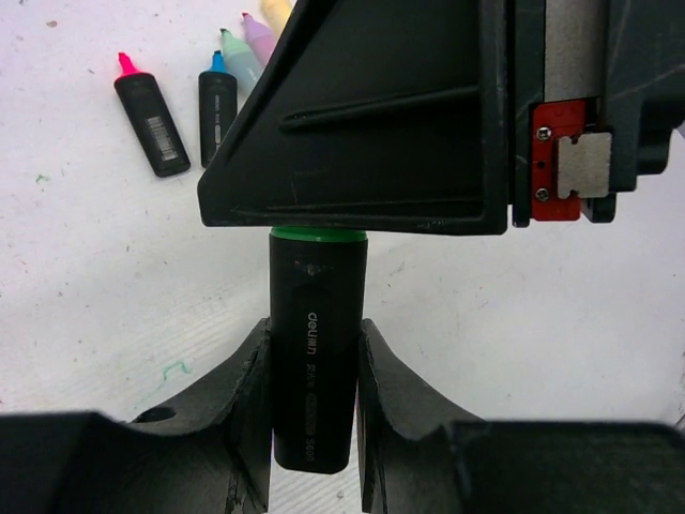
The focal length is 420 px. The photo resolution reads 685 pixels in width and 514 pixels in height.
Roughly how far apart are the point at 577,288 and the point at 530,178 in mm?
325

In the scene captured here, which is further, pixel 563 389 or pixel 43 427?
pixel 563 389

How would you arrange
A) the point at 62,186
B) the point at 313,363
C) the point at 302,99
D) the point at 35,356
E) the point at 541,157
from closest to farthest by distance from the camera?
1. the point at 541,157
2. the point at 302,99
3. the point at 313,363
4. the point at 35,356
5. the point at 62,186

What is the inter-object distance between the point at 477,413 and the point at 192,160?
26.5 cm

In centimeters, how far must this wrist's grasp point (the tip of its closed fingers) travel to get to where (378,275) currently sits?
15.4

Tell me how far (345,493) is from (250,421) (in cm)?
19.5

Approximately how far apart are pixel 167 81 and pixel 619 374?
0.414 m

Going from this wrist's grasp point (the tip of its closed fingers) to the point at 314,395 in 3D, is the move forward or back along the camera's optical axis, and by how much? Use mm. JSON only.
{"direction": "back", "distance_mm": 30}

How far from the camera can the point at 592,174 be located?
5.8cm

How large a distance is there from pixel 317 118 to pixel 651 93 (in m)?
0.059

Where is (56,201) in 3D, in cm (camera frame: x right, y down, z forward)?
(-18.1, -3.6, 25.5)

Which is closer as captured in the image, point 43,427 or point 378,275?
point 43,427

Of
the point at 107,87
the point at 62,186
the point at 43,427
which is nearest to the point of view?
the point at 43,427

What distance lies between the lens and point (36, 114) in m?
0.270

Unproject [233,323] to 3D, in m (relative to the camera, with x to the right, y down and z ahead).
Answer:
(-0.072, 0.040, 0.260)

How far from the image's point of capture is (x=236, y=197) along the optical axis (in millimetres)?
106

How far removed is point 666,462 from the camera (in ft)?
0.105

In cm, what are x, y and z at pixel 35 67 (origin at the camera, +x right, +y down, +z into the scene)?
(-21.3, -13.1, 28.0)

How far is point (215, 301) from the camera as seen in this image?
26.2 cm

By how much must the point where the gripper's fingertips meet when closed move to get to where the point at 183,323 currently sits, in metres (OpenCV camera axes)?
(-0.092, 0.014, 0.104)

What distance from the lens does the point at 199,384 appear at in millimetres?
92

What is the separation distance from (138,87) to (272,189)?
0.240m

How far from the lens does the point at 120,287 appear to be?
0.249m

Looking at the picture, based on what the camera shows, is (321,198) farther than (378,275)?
No

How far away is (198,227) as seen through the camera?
0.902 feet

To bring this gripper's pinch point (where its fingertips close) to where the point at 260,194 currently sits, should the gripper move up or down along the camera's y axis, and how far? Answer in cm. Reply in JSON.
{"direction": "up", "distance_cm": 4.1}

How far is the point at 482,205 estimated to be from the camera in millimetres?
70
